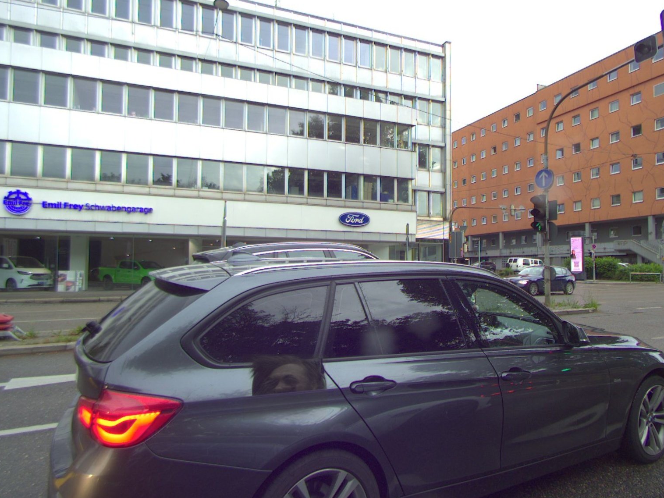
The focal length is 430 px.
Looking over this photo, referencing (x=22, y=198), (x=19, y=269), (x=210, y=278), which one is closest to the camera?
(x=210, y=278)

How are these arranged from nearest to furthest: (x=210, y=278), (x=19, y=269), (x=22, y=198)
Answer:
(x=210, y=278) < (x=22, y=198) < (x=19, y=269)

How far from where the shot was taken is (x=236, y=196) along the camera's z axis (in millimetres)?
24656

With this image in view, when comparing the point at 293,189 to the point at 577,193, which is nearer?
the point at 293,189

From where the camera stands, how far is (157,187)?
23.3 m

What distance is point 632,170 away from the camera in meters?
52.5

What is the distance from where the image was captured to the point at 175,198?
77.3 feet

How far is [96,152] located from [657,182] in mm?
57220

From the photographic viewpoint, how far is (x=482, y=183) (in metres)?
78.2

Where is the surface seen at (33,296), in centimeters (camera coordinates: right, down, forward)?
(-1231, 190, 1816)

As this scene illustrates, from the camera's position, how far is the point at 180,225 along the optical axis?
77.6 feet

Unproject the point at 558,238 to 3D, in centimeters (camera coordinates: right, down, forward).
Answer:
(3524, -159, 6618)

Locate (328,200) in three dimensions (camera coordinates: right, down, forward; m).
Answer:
(-0.22, -2.88, 26.69)

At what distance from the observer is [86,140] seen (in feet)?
72.9

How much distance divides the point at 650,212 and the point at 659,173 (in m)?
4.46

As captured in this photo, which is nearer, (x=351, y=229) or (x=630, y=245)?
(x=351, y=229)

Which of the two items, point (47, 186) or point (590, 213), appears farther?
point (590, 213)

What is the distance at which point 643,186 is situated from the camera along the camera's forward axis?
51231 millimetres

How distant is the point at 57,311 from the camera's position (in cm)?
1224

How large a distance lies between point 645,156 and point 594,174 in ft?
22.0

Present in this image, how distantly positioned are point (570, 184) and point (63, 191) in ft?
202

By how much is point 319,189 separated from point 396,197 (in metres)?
5.50

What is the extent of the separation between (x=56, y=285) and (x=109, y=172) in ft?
28.6
